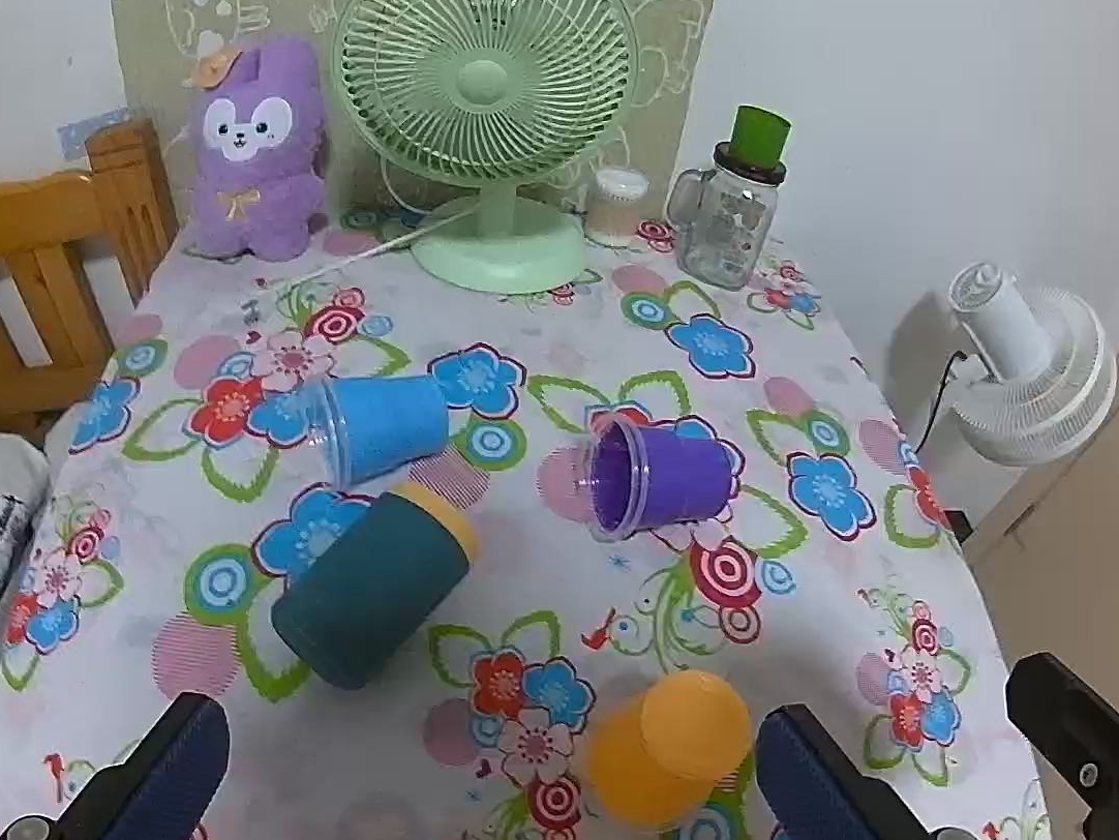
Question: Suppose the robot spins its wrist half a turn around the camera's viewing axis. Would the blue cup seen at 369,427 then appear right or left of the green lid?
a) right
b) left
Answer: a) right

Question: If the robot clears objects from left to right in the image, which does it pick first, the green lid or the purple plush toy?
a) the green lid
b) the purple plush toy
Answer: b) the purple plush toy

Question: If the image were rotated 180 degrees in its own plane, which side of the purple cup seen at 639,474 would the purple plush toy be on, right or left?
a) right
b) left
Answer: a) right

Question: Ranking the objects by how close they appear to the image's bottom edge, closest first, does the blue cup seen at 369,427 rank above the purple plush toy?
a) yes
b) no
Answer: a) yes

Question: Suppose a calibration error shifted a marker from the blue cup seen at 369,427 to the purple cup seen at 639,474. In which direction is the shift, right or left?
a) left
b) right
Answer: b) right

